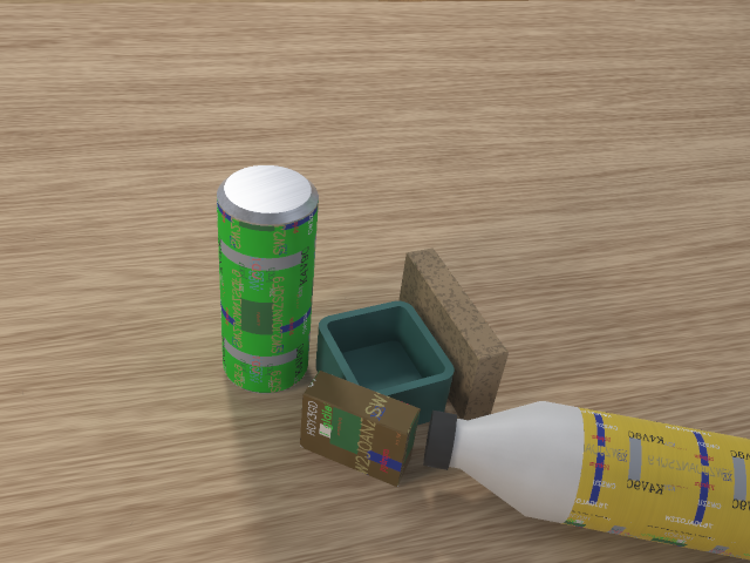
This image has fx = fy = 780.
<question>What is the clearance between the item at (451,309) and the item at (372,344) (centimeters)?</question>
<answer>0.5 centimeters.</answer>
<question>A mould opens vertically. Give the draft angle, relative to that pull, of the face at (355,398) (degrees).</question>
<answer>90°.</answer>
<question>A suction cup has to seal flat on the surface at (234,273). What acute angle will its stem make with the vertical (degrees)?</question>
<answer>90°.</answer>
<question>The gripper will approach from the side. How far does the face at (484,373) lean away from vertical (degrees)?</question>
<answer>0°.</answer>
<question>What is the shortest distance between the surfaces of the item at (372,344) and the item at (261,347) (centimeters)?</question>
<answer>0.5 centimeters.</answer>
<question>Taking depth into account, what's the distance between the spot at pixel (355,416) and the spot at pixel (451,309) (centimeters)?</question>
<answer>9.7 centimeters.</answer>
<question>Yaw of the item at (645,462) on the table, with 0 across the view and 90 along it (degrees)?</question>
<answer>9°.</answer>
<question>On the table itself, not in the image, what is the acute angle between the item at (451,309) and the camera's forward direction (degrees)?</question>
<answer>27°.</answer>
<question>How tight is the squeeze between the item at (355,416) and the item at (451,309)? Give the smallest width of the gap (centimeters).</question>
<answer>4.5 centimeters.</answer>
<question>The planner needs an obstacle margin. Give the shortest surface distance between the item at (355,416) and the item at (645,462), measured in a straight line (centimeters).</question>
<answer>0.7 centimeters.</answer>
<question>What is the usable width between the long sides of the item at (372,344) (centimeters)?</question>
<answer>5.4 centimeters.</answer>
